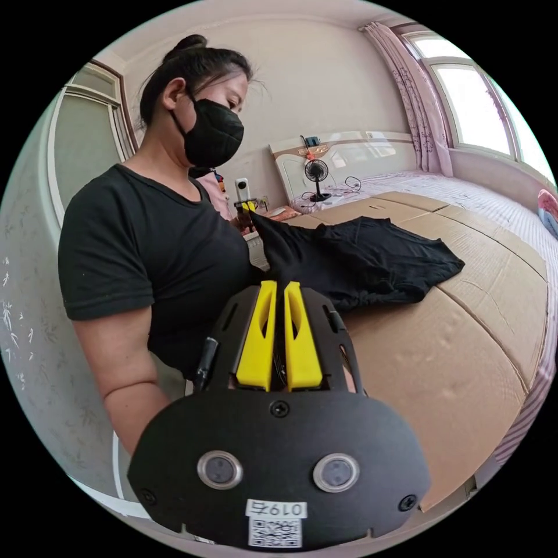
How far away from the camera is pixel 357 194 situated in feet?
3.995

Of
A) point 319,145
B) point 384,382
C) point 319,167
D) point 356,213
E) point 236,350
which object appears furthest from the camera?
point 319,145

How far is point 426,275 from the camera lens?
30.6cm

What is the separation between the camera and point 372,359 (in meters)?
0.248

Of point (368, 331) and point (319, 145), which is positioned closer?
point (368, 331)

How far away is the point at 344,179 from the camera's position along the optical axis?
154.9 centimetres

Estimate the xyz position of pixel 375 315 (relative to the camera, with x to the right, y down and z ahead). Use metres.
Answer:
(0.204, 0.072, 0.315)

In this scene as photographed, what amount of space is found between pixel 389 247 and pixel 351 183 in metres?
1.498

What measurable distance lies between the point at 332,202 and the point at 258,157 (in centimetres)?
99.4

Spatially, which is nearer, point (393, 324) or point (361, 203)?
point (393, 324)

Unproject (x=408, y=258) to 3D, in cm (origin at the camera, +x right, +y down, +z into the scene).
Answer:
(36.9, -6.9, 38.8)

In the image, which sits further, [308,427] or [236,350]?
[236,350]

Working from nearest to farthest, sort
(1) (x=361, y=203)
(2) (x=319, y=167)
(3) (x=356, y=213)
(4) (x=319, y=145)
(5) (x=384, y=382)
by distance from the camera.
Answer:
(5) (x=384, y=382) < (3) (x=356, y=213) < (1) (x=361, y=203) < (2) (x=319, y=167) < (4) (x=319, y=145)

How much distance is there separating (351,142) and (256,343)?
2294 mm

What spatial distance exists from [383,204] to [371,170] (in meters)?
1.250

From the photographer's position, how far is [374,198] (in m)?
1.014

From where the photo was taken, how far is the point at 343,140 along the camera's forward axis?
1379 millimetres

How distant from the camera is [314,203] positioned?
1.270 meters

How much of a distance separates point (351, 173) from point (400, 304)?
6.200ft

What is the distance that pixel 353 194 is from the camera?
125.0cm

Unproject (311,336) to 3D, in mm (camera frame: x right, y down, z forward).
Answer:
(15, 26, 76)

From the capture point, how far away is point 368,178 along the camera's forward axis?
1.574 m

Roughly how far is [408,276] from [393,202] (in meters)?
0.832
